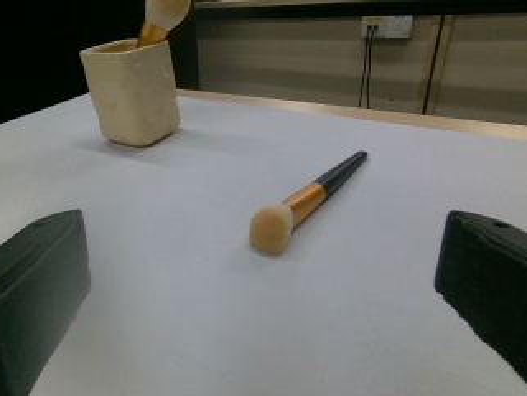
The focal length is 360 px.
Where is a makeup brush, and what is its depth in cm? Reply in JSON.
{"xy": [160, 18], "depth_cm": 38.4}
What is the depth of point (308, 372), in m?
0.172
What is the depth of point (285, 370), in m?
0.174
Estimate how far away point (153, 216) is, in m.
0.299
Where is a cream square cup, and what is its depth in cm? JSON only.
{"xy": [130, 91], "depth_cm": 38.5}
